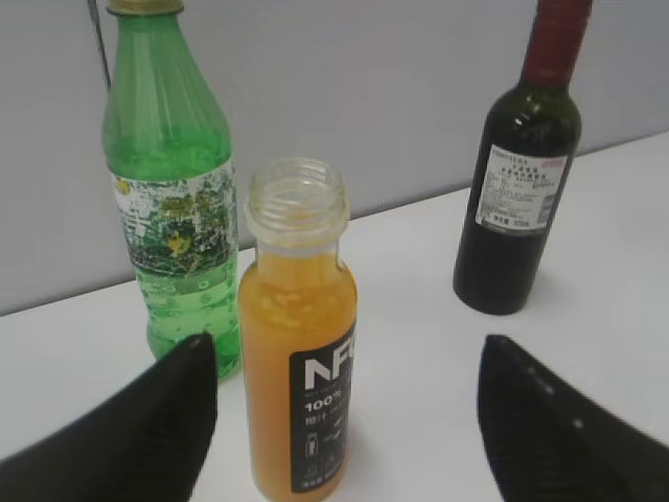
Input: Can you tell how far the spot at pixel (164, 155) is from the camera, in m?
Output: 0.243m.
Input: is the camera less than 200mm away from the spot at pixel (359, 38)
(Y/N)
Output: N.
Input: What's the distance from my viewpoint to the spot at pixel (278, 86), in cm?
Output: 39.0cm.
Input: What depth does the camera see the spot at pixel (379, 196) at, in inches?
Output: 20.1in.
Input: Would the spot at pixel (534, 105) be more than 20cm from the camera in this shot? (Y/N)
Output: Y.
